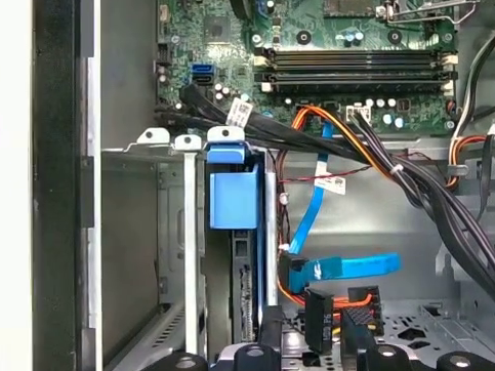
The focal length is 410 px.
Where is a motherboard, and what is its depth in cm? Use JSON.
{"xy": [286, 14], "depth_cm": 33.3}
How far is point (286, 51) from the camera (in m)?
0.324
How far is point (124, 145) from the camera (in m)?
0.250
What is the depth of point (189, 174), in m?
0.194
